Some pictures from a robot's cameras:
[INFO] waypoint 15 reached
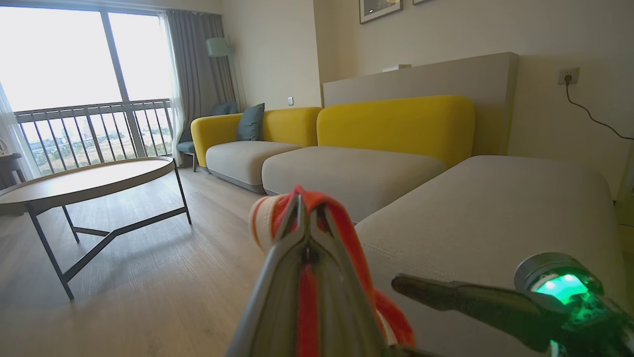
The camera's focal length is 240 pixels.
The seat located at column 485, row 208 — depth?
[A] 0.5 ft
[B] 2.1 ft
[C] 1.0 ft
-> [B]
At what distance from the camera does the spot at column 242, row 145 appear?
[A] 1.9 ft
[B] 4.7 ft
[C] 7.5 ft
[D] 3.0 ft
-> [C]
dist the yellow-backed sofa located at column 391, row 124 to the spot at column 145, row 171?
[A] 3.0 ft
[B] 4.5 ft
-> [B]
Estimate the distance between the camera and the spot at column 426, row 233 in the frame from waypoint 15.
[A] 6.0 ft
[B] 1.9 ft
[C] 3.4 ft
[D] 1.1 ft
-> [B]
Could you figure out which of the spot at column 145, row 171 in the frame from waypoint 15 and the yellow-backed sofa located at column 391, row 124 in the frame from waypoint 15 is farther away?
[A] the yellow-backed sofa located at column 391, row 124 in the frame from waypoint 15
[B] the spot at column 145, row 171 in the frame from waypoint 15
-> [A]
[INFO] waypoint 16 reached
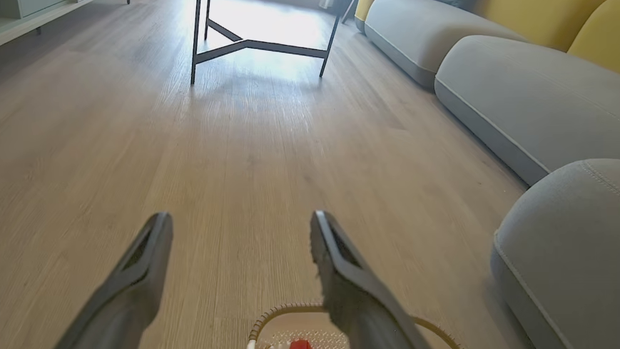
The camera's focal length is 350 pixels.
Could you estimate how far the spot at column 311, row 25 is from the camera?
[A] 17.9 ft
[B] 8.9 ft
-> [B]
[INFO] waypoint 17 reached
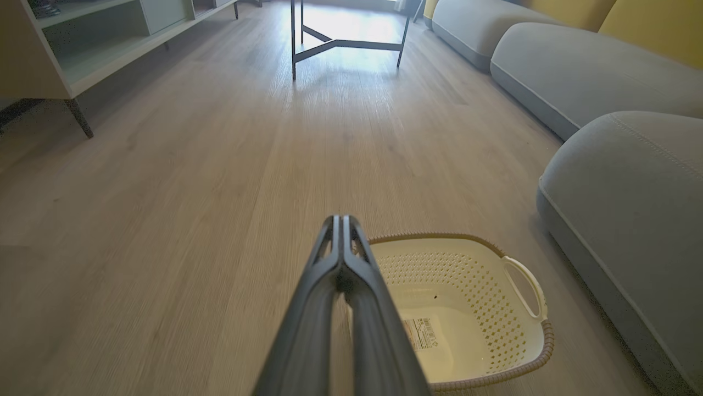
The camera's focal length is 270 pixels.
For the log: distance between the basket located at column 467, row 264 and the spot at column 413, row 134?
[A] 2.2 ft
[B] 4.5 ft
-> [A]
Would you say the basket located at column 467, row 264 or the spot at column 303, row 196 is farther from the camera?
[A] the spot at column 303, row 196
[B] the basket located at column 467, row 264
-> [A]
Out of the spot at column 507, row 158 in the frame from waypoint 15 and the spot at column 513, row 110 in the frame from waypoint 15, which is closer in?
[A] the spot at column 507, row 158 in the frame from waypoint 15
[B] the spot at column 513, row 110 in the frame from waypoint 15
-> [A]
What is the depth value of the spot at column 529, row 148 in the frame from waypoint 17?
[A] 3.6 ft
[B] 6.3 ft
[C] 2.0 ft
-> [A]
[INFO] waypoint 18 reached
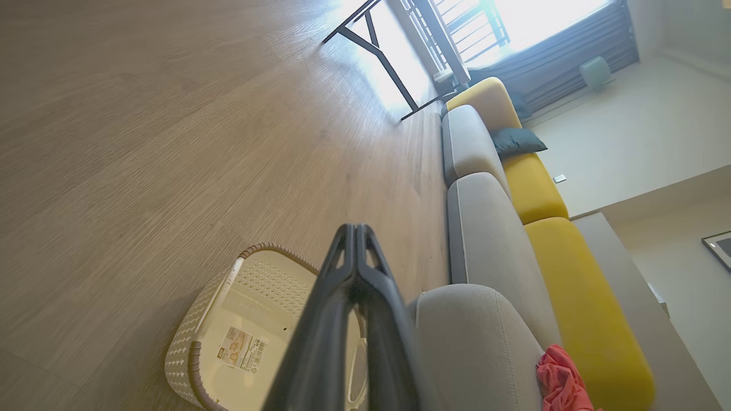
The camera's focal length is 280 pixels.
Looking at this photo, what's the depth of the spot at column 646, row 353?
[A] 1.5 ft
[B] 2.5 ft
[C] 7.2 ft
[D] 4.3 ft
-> [D]
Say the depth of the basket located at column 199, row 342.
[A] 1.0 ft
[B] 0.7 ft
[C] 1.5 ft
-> [A]
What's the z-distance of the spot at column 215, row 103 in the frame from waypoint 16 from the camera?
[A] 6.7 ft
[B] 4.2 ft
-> [B]
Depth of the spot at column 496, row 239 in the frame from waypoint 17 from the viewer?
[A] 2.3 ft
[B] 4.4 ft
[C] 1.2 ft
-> [A]
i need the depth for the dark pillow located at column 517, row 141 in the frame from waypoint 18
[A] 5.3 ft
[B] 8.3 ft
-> [B]
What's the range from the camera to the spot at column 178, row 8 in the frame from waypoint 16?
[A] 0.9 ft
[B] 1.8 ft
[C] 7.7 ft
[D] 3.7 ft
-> [C]
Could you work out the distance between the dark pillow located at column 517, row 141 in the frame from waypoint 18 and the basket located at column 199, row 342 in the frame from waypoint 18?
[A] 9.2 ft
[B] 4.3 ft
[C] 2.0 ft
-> [A]
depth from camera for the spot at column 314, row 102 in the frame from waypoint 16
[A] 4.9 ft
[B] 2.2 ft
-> [A]
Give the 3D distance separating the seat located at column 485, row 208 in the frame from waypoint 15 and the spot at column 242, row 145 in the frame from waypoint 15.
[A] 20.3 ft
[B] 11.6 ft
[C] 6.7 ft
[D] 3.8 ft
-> [C]
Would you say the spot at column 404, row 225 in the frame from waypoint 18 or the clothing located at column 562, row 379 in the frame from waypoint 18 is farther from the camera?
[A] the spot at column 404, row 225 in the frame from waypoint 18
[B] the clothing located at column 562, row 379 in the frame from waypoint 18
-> [A]
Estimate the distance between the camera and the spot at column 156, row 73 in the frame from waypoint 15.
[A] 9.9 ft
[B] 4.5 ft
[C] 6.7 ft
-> [A]
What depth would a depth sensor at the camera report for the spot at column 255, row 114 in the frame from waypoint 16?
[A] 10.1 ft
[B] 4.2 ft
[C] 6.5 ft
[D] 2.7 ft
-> [B]
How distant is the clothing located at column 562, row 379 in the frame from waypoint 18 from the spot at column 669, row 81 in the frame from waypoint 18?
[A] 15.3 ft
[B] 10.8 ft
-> [B]
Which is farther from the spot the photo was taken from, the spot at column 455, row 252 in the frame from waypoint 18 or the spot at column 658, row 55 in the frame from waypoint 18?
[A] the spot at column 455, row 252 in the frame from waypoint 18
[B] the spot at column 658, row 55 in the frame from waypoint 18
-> [B]
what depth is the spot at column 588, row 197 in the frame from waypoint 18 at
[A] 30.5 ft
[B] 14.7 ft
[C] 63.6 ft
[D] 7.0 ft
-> [D]
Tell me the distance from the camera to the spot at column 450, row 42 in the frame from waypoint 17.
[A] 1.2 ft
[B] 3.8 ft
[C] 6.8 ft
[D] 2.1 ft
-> [C]
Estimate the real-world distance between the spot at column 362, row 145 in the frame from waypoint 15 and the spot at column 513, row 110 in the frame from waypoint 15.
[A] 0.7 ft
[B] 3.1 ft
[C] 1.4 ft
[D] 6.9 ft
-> [B]
